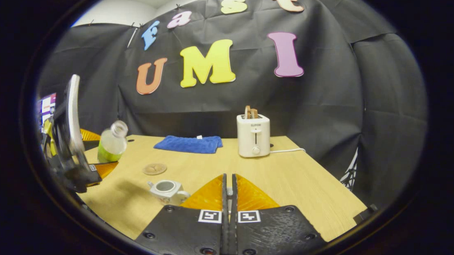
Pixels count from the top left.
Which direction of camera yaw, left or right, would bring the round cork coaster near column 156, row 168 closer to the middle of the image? left
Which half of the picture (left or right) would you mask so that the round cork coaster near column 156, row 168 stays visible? right
